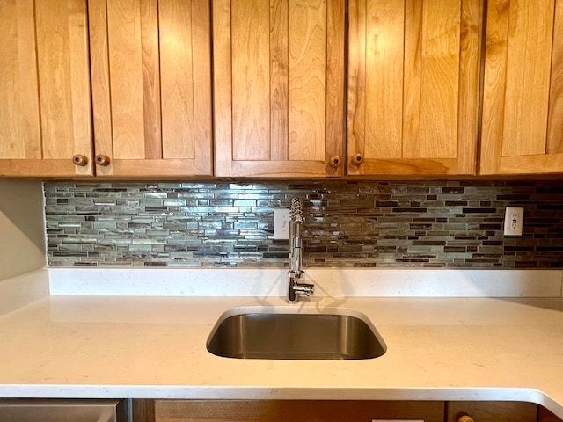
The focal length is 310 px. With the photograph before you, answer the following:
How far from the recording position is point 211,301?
3.92ft

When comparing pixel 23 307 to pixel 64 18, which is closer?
pixel 64 18

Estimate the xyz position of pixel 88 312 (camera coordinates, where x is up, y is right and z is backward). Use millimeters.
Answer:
(-354, -672, -1085)

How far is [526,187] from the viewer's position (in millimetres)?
1247

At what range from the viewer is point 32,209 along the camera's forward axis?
1226mm

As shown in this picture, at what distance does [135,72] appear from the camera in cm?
97

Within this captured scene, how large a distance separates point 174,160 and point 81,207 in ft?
1.92

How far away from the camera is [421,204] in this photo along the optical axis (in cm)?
127

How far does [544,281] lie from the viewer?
125cm

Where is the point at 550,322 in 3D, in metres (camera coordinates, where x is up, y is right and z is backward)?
(-0.36, 0.88, -1.02)

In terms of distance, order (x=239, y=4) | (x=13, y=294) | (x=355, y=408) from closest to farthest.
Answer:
(x=355, y=408), (x=239, y=4), (x=13, y=294)

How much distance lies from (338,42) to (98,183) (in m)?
1.05

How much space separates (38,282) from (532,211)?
198 cm

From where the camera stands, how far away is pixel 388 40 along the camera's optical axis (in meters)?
0.96

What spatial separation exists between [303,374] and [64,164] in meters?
0.94

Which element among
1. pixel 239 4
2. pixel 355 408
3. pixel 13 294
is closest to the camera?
pixel 355 408

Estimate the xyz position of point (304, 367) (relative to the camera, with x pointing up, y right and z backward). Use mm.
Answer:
(-369, 55, -738)

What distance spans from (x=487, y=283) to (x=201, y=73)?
132cm

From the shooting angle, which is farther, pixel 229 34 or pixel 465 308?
pixel 465 308

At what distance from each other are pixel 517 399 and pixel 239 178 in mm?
906

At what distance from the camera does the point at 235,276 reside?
4.11ft

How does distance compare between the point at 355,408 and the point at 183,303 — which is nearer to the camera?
the point at 355,408

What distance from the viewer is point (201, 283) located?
4.12 feet
